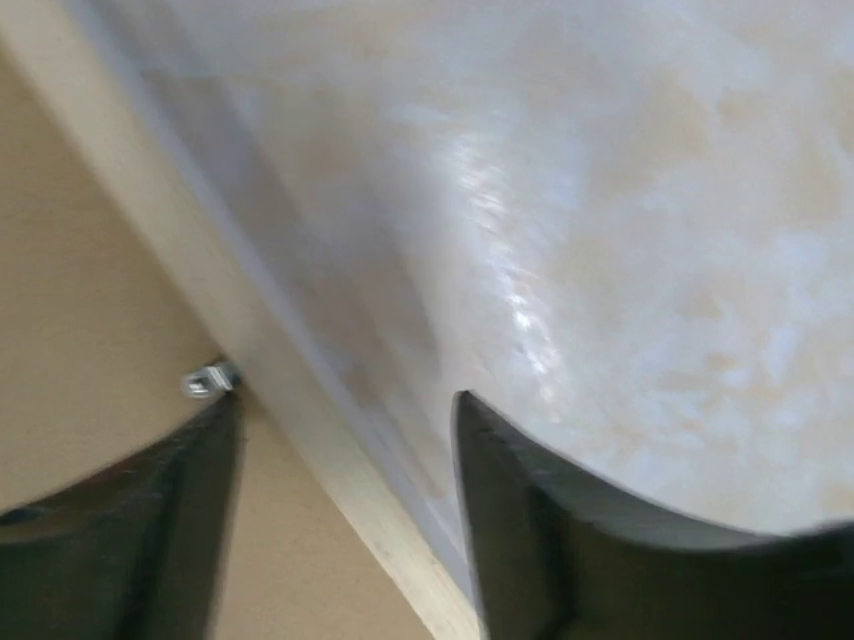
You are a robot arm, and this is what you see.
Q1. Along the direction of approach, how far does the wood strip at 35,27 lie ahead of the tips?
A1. 54 mm

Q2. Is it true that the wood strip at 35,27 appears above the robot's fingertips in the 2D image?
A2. Yes

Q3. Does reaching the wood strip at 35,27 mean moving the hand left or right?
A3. Left

